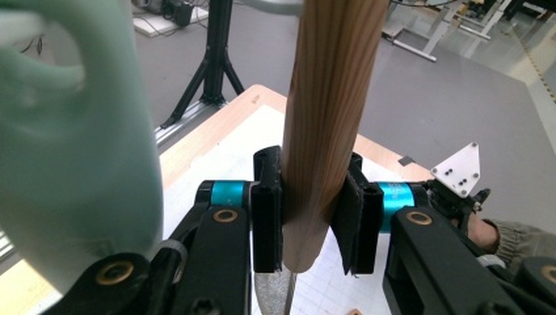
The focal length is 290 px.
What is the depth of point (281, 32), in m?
2.64
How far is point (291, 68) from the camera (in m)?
2.20
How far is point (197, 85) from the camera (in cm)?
146.5
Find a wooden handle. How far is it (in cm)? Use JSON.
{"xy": [340, 24], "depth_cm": 5.7}
